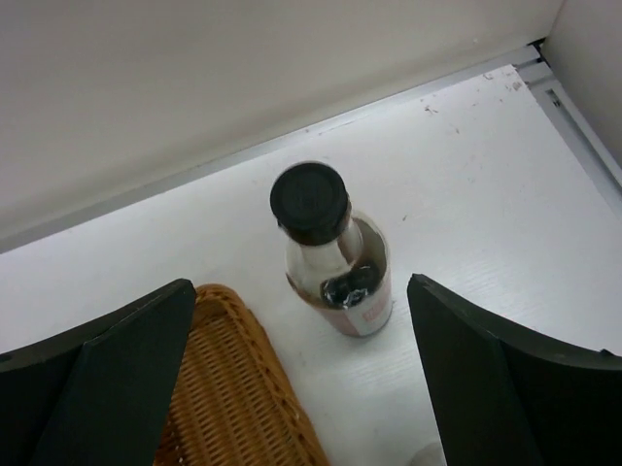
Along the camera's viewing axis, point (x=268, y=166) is 46.1 cm out.
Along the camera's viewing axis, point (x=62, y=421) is 7.2 cm out.
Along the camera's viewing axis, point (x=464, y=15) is 39.4 cm out.
